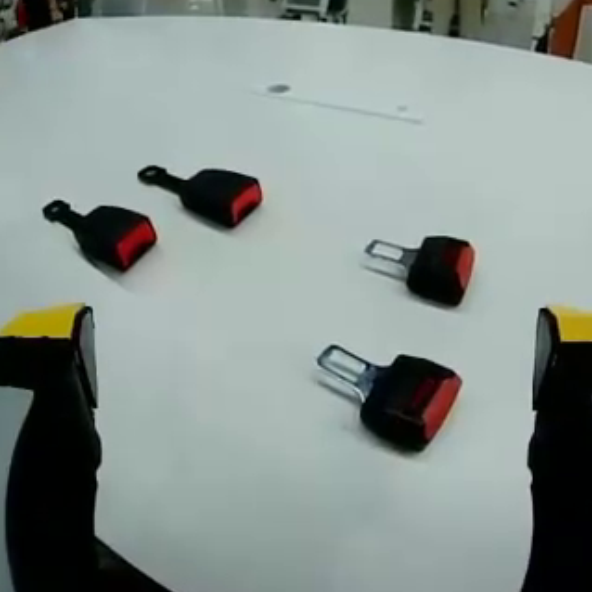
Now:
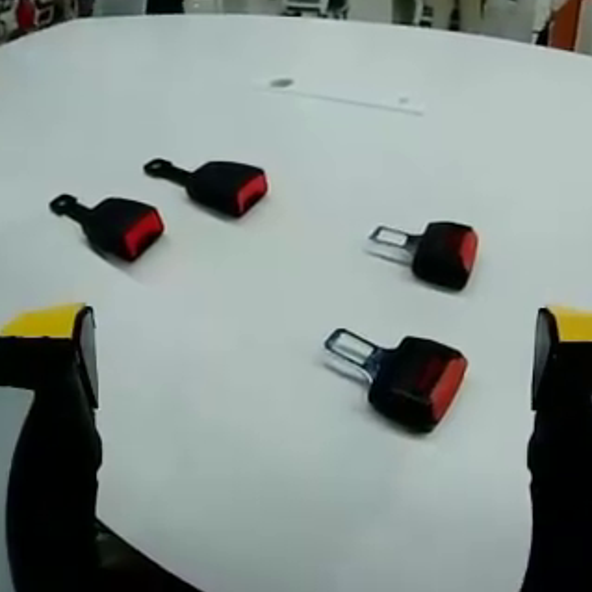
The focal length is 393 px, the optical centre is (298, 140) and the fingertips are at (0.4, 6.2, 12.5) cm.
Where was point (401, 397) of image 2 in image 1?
[393, 416]
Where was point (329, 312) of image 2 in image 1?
[322, 327]
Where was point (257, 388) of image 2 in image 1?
[249, 403]
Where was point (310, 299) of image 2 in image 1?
[305, 312]
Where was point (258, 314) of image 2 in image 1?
[251, 328]
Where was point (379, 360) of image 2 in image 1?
[372, 378]
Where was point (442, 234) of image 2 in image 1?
[439, 249]
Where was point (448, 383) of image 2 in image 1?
[440, 403]
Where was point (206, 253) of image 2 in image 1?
[200, 264]
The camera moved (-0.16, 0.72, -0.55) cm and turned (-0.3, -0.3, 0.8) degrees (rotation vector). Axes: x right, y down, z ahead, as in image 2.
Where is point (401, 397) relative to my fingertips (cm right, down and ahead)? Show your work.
Match in image 1: (393, 416)
Lens distortion: too large to triangulate
Depth ≈ 17.9 cm
Right of the camera ≈ 5.7 cm
Down from the camera ≈ 14.2 cm
From the fingertips = (right, down, depth) - fingertips = (5.7, 14.2, 17.9) - (0.4, 6.2, 12.5) = (5.3, 8.0, 5.4) cm
Between the fingers? no
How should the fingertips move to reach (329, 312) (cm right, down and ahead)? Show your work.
Match in image 1: (322, 327)
Lens distortion: too large to triangulate
Depth ≈ 26.6 cm
Right of the camera ≈ 2.2 cm
Down from the camera ≈ 12.5 cm
From the fingertips = (right, down, depth) - fingertips = (2.2, 12.5, 26.6) - (0.4, 6.2, 12.5) = (1.8, 6.3, 14.1) cm
Between the fingers? no
